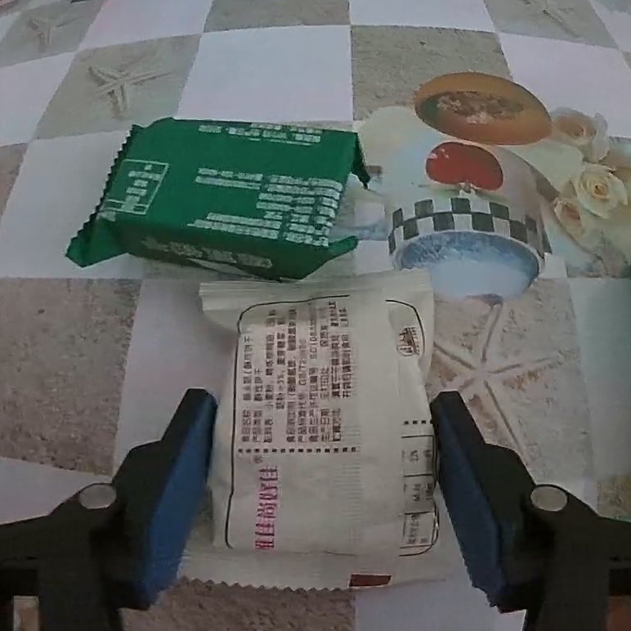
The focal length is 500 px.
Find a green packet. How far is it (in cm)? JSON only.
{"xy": [247, 199], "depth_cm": 13.2}
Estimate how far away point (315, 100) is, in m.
0.183
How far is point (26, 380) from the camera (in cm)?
13.7
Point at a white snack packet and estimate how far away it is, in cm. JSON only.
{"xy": [324, 439], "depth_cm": 10.5}
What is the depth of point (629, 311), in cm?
13.7
